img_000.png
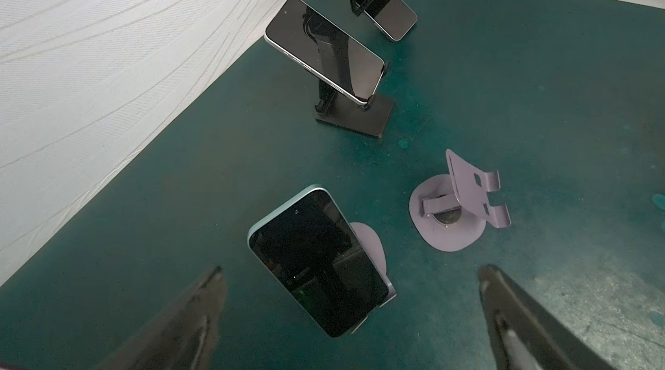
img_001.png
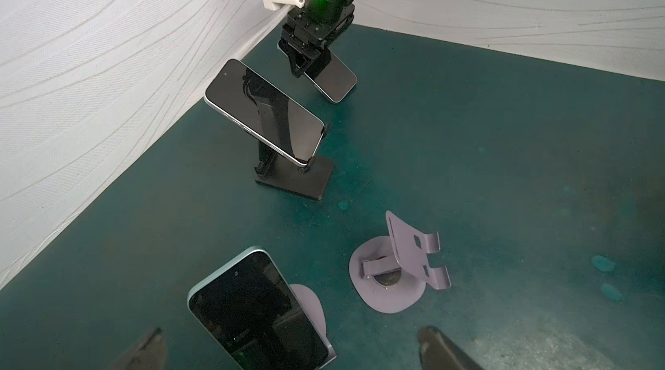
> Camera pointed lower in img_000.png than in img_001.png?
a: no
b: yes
b
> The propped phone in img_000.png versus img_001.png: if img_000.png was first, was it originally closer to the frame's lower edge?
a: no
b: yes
a
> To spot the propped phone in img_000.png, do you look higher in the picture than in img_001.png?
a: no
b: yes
b
